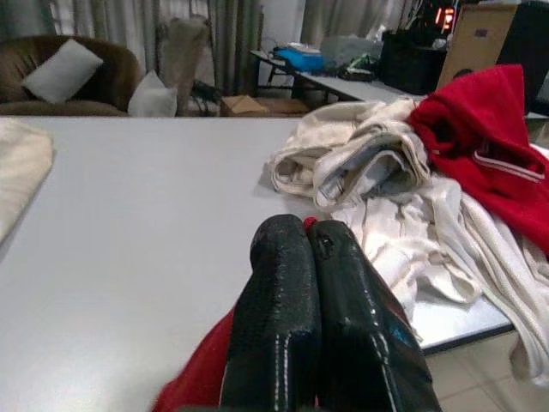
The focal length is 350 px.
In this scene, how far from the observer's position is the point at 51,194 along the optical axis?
472mm

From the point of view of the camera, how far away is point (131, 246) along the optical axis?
0.390m

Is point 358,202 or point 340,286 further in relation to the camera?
point 358,202

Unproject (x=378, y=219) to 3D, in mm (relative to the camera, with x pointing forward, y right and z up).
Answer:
(438, 127, -14)

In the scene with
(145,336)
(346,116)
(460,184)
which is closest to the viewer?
(145,336)

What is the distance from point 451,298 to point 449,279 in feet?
0.093

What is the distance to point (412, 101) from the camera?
534 millimetres

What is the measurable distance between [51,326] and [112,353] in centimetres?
6.2

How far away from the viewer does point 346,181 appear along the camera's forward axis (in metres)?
0.456

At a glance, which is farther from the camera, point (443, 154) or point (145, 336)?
point (443, 154)

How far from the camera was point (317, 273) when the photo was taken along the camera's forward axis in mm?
71

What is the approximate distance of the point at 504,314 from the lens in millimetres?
356

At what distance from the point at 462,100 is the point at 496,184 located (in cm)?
11.8

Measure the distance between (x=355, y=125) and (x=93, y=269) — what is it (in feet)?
1.635

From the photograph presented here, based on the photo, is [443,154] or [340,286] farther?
[443,154]

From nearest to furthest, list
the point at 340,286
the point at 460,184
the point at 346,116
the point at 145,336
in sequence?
the point at 340,286 < the point at 145,336 < the point at 460,184 < the point at 346,116

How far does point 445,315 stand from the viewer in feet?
1.120

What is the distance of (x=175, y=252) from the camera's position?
1.276 feet

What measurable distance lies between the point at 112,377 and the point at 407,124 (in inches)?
18.25

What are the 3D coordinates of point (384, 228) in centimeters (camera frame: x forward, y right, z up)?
(42.3, 13.0, -2.5)

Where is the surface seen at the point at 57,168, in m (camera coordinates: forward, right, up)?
(0.543, -0.343, 0.062)

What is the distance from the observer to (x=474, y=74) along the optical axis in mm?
484

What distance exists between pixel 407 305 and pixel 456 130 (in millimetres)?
285
